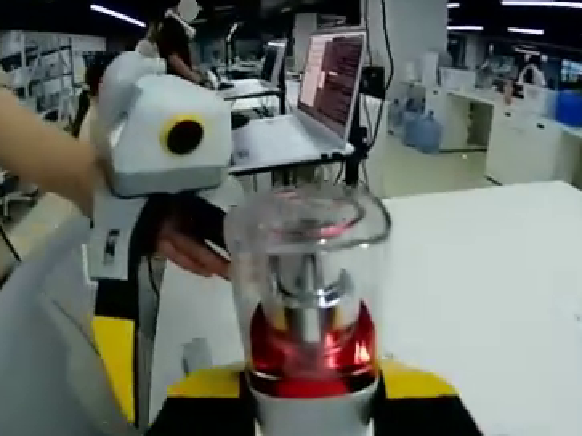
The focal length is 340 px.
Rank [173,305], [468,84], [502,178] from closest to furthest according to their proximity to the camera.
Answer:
[173,305] < [502,178] < [468,84]

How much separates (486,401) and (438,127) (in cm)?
344.9

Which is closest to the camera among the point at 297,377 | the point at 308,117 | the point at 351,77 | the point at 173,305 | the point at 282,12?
the point at 297,377

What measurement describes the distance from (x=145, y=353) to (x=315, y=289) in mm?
395

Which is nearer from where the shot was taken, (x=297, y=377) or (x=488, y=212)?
(x=297, y=377)

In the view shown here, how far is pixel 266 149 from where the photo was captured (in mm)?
674

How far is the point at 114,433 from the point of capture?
0.267 metres

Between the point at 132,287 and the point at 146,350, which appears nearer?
the point at 132,287

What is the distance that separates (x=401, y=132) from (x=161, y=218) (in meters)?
3.765

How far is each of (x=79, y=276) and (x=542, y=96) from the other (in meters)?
3.039

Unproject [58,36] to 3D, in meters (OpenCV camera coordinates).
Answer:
(-3.937, -2.973, 3.983)

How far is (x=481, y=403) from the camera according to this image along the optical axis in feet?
0.918

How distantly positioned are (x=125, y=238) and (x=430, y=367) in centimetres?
34.2

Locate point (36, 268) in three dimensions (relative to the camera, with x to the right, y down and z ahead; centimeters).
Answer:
(-29.2, 5.7, 30.0)

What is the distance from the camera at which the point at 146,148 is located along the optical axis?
0.562 feet

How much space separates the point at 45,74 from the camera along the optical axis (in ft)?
13.068

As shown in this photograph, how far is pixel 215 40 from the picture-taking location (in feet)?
15.217

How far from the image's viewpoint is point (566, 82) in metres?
3.366

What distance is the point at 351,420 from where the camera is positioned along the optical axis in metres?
0.084

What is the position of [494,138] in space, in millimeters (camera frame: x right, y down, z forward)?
(1792, -711, 2534)

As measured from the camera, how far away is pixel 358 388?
0.274ft

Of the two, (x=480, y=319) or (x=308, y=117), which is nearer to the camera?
(x=480, y=319)

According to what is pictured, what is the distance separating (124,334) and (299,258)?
0.355 ft
